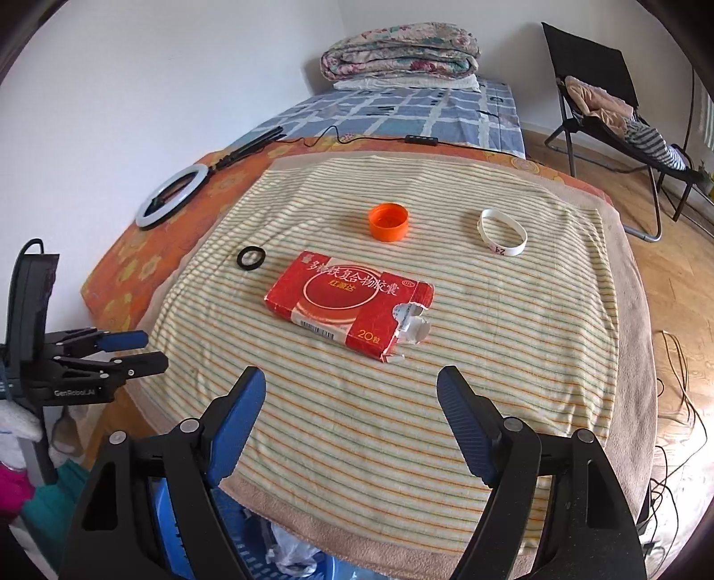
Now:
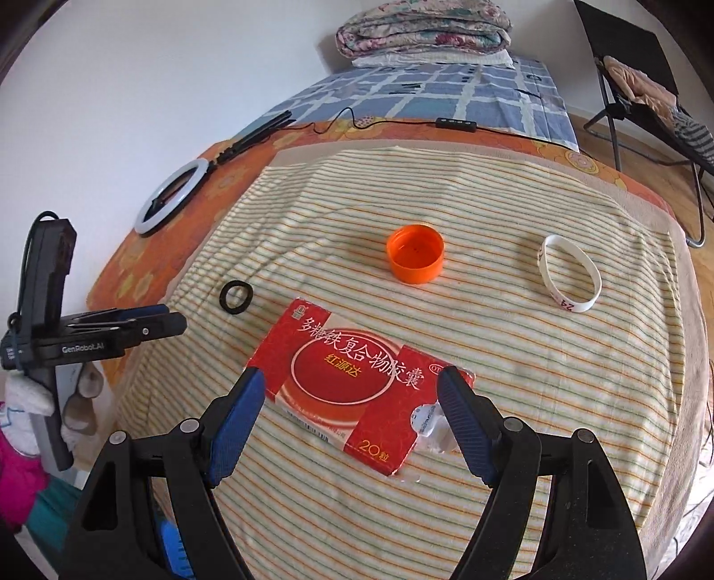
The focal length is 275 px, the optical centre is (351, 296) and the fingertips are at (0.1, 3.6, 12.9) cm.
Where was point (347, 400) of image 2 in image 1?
[346, 306]
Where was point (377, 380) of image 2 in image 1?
[367, 292]
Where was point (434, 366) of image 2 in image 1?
[405, 282]
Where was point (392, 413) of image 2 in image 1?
[379, 310]
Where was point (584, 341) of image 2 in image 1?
[516, 273]
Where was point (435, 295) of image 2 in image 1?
[403, 247]
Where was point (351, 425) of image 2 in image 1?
[350, 321]
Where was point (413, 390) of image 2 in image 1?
[392, 296]
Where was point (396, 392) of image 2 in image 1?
[381, 297]
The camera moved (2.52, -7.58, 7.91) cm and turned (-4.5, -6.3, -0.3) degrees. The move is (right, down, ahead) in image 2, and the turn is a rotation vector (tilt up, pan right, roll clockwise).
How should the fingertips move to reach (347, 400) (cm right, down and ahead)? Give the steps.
Same point in image 1: (346, 306)
Lens distortion: small
Corrected for the turn = (346, 306) rotated by (4.5, 6.3, 0.3) degrees = (376, 284)
Parallax in y = 284 - 400 = -116 px
Pixels from centre = 284 - 296 = -12 px
Depth = (focal length * move down - pixels from centre * move ahead) / parallax = (275 * (-7.58) - (-12) * 7.91) / (-116) = (-2084.5 - (-94.92)) / (-116) = -1989.58 / (-116) = 17.2 cm
Right of the camera ≈ -0.3 cm
Down from the camera ≈ 6.9 cm
From the fingertips = (right, down, depth) - fingertips = (-0.3, 6.9, 17.2) - (0.1, 3.6, 12.9) = (-0.4, 3.3, 4.3) cm
Would the fingertips close on that exact spot? no
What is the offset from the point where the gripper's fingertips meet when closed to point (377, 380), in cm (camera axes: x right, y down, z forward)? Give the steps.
Same point in image 1: (367, 292)
Lens distortion: small
Corrected for the turn = (367, 292) rotated by (4.5, 6.3, 0.3) degrees = (398, 270)
Parallax in y = 270 - 380 = -110 px
Pixels from centre = 270 - 296 = -26 px
Depth = (focal length * move down - pixels from centre * move ahead) / parallax = (275 * (-7.58) - (-26) * 7.91) / (-110) = (-2084.5 - (-205.66)) / (-110) = -1878.84 / (-110) = 17.1 cm
Right of the camera ≈ 1.7 cm
Down from the camera ≈ 5.4 cm
From the fingertips = (right, down, depth) - fingertips = (1.7, 5.4, 17.1) - (0.1, 3.6, 12.9) = (1.6, 1.8, 4.2) cm
Would the fingertips close on that exact spot? no
